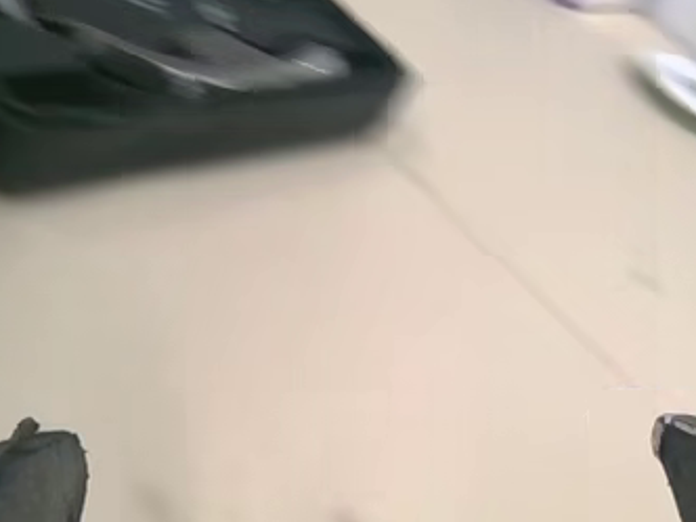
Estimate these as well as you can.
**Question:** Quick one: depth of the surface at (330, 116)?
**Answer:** About 32.5 cm from the camera.

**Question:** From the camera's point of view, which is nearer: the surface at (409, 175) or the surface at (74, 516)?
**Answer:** The surface at (74, 516) is in front.

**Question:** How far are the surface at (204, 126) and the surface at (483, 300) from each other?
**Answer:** About 11.7 cm apart.

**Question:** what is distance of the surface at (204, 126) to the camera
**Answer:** Estimated at 27.6 cm.

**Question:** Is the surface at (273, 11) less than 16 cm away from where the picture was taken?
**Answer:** No.

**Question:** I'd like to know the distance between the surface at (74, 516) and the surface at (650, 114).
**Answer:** I'd say 49.3 cm.

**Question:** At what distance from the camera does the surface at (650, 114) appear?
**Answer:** It's roughly 52.1 cm from the lens.

